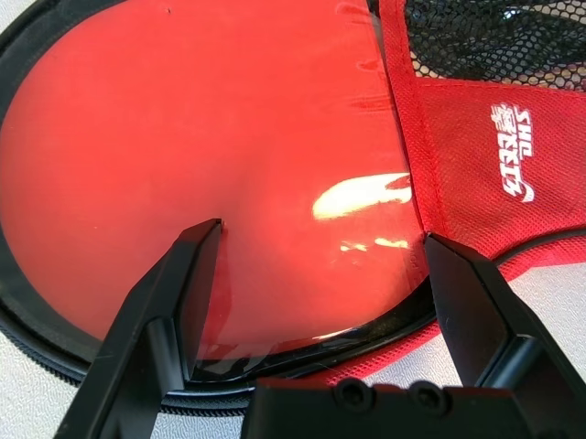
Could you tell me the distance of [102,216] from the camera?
5.34 inches

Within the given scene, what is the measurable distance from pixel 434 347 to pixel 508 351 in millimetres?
65

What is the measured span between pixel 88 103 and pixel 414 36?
148 mm

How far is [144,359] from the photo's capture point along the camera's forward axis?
0.245 ft

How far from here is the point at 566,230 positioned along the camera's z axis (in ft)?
0.463

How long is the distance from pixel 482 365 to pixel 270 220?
85mm

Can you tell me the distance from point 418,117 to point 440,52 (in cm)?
3.8

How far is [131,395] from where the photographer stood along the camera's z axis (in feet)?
0.224

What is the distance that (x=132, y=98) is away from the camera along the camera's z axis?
15.6cm

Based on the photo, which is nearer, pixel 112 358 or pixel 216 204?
pixel 112 358

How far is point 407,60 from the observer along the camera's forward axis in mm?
160

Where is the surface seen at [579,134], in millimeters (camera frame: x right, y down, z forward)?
(120, -36, 150)

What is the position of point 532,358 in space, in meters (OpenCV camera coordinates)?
(0.051, 0.030, 0.077)

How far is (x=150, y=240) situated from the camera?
0.429 feet

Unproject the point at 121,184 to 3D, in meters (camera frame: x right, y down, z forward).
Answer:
(-0.067, -0.015, 0.141)

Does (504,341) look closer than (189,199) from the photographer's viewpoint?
Yes

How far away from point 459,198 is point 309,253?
0.062 metres

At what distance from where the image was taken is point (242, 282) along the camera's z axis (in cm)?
13.8

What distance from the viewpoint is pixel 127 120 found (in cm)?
15.3

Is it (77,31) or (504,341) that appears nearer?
(504,341)

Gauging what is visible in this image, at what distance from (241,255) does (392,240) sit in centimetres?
5.9
